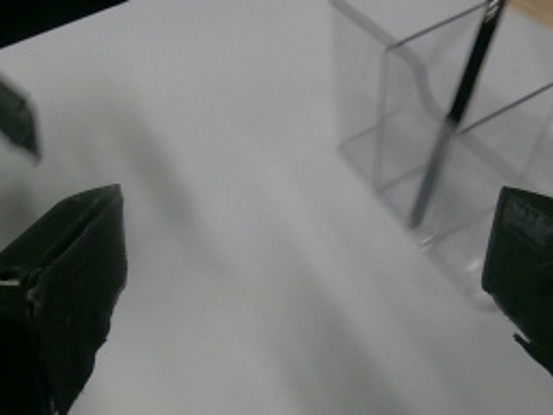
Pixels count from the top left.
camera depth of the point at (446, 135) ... 7.0 in
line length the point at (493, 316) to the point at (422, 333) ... 1.3 in
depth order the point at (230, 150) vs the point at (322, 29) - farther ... the point at (322, 29)
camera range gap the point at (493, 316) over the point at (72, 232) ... 5.7 in
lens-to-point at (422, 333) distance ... 8.6 in
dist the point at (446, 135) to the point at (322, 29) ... 8.5 in
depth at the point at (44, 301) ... 2.5 in
